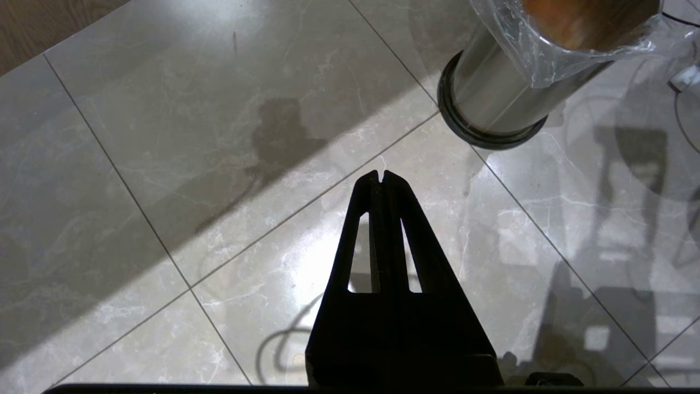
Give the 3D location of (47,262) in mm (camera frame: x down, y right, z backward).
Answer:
(115, -569, -663)

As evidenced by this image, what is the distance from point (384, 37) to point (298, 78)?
0.674ft

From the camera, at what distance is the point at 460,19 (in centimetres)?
77.2

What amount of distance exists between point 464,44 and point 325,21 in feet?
0.992

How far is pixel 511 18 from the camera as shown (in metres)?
0.415

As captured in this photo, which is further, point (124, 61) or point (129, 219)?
point (124, 61)

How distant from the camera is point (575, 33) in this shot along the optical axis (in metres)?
0.567

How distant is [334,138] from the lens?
2.342 ft

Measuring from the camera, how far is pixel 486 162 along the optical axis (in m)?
0.705

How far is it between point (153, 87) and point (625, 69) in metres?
0.987

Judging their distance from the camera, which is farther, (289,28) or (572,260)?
(289,28)

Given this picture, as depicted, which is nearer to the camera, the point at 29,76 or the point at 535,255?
the point at 535,255

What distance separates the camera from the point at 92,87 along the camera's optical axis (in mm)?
732

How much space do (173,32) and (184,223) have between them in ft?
1.372

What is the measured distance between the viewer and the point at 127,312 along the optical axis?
2.118 ft

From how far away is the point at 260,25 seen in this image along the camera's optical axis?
0.765 metres

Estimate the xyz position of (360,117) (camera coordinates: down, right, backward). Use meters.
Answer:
(-0.169, 0.020, -0.723)

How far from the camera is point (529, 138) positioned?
2.325 feet

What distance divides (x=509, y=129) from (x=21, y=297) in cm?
95.0

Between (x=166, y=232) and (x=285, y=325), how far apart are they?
11.26 inches

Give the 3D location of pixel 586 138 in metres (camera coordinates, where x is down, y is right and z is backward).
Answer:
(-0.128, 0.476, -0.715)
